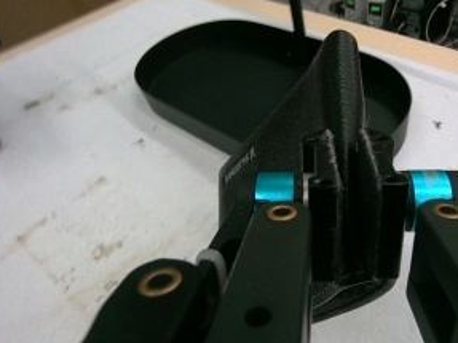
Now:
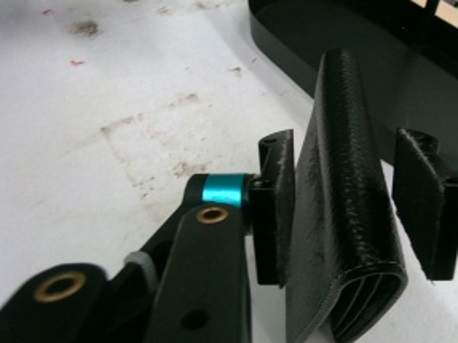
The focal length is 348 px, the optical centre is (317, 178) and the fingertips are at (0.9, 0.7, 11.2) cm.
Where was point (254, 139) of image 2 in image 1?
[165, 202]
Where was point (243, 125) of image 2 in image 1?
[152, 191]
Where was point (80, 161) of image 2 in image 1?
[0, 276]
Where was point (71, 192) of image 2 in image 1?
out of view
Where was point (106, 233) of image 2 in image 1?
[33, 337]
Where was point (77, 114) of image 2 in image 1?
out of view
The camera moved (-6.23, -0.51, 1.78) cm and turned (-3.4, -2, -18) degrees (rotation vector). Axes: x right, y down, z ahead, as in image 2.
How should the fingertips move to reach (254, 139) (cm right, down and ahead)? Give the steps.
Match in image 1: (165, 202)
Lens distortion: small
Without the rotation = (165, 202) rotated by (3.4, 2, 18) degrees = (182, 136)
Parallax in x = 182 - 254 = -72 px
Pixels from centre = 182 - 317 = -135 px
Depth = (focal length * move right - pixels from centre * move ahead) / parallax = (348 * (-6.23) - (-135) * 1.78) / (-72) = (-2168.04 - (-240.3)) / (-72) = -1927.74 / (-72) = 26.8 cm
Right of the camera = (x - centre x) * depth / focal length = (254 - 317) * 26.8 / 348 = -4.9 cm
Down from the camera = (y - centre y) * depth / focal length = (139 - 178) * 26.8 / 348 = -3.0 cm
Offset = (right, down, depth) - fingertips = (-4.9, -3.0, 26.8) - (0.9, 0.7, 11.2) = (-5.8, -3.7, 15.6) cm
Between the fingers? no
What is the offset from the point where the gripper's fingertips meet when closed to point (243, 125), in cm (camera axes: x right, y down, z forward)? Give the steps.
Match in image 1: (152, 191)
Lens distortion: small
Without the rotation = (152, 191) rotated by (3.4, 2, 18) degrees = (173, 121)
Parallax in x = 173 - 243 = -70 px
Pixels from centre = 173 - 317 = -144 px
Depth = (focal length * move right - pixels from centre * move ahead) / parallax = (348 * (-6.23) - (-144) * 1.78) / (-70) = (-2168.04 - (-256.32)) / (-70) = -1911.72 / (-70) = 27.3 cm
Right of the camera = (x - centre x) * depth / focal length = (243 - 317) * 27.3 / 348 = -5.8 cm
Down from the camera = (y - centre y) * depth / focal length = (125 - 178) * 27.3 / 348 = -4.2 cm
Offset = (right, down, depth) - fingertips = (-5.8, -4.2, 27.3) - (0.9, 0.7, 11.2) = (-6.7, -4.9, 16.1) cm
Between the fingers? no
